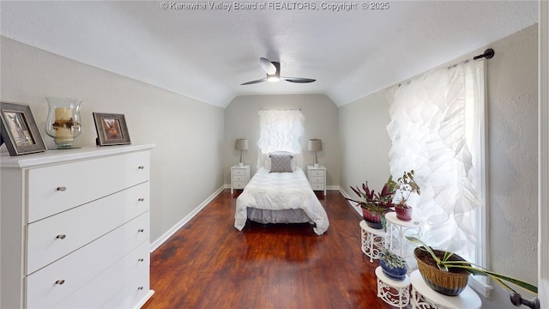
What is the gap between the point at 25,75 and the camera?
4.15ft

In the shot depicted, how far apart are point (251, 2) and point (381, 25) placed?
104 cm

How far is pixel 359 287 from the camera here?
1.84m

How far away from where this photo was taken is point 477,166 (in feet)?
4.60

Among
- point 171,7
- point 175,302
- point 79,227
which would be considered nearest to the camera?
point 79,227

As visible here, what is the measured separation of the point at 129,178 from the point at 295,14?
1.73 meters

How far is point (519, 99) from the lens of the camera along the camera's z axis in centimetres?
117

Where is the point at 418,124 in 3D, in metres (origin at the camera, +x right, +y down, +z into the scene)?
(1.40, -0.30, 1.95)

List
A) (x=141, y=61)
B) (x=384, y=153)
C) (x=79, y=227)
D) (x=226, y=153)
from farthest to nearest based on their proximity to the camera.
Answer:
(x=226, y=153)
(x=384, y=153)
(x=141, y=61)
(x=79, y=227)

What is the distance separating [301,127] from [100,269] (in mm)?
4306

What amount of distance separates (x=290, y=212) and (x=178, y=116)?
2.22m

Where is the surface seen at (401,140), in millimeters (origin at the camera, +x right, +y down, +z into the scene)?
(1378, -153, 2170)

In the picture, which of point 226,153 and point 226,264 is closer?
point 226,264

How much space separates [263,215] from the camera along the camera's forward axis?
307cm

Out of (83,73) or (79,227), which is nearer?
(79,227)

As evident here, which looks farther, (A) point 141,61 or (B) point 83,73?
(A) point 141,61

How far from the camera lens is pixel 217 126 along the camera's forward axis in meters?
4.65

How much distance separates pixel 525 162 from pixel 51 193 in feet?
8.30

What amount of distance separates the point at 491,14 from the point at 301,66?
5.89 ft

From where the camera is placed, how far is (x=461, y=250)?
154 centimetres

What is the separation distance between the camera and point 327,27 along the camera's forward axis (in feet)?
5.53

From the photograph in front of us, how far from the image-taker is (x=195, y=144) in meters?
3.57

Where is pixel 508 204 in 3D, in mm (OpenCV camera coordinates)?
(1435, 308, 1231)
